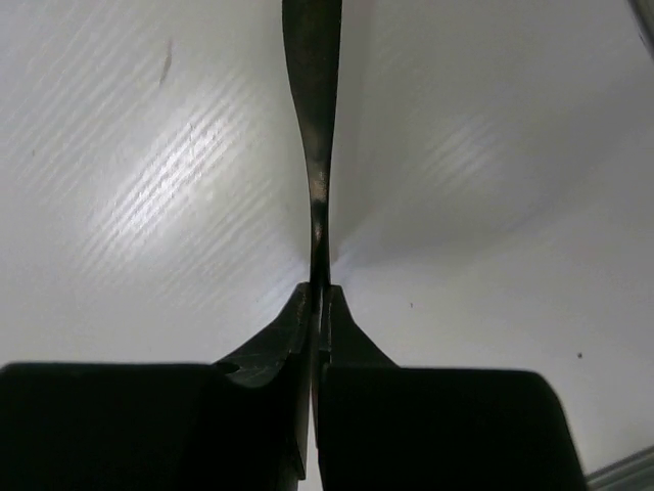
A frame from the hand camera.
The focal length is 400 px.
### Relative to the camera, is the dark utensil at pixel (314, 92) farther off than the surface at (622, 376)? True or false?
False

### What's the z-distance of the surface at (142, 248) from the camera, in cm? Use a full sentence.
The estimated depth of the surface at (142, 248) from the camera is 14.9 centimetres.

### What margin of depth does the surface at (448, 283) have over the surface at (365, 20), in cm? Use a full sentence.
Measured from the camera, the surface at (448, 283) sits behind the surface at (365, 20) by 5.0 centimetres.

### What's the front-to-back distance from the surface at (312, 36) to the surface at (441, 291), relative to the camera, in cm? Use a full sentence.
The additional distance from the camera to the surface at (441, 291), beyond the surface at (312, 36), is 5.5 centimetres.

